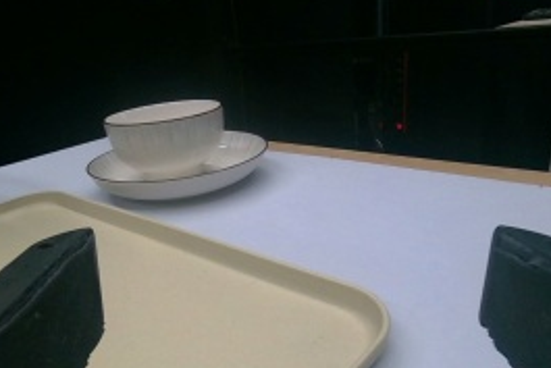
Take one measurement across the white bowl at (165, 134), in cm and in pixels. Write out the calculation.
Physical span ~ 10.2 cm
Opposite edges: (112, 149), (221, 131)
Span in pixels = sqrt((221 - 112)**2 + (149 - 131)**2) = 110 px
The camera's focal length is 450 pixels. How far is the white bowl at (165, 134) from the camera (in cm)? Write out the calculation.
Depth = focal length * physical span / span in pixels = 450 * 10.2 / 110 = 41.7 cm
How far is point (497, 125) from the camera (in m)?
1.61
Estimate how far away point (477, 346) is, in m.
0.20
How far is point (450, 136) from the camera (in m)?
1.77
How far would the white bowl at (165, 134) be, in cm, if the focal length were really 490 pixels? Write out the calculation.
Depth = focal length * physical span / span in pixels = 490 * 10.2 / 110 = 45.4 cm
